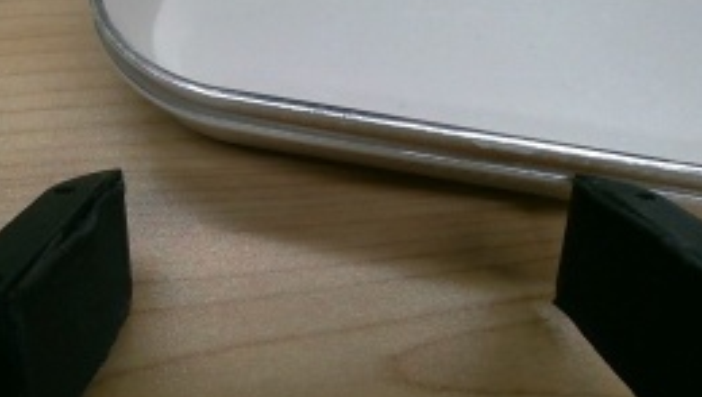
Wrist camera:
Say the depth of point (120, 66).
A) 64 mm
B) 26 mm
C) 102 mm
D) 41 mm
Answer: C
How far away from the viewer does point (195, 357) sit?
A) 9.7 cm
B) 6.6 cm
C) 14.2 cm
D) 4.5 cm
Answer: A
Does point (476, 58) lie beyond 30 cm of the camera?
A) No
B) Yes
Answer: A
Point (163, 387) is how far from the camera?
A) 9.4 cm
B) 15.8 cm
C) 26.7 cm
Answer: A
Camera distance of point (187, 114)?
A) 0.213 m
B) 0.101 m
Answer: B
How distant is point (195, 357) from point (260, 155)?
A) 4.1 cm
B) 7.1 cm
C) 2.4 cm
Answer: A
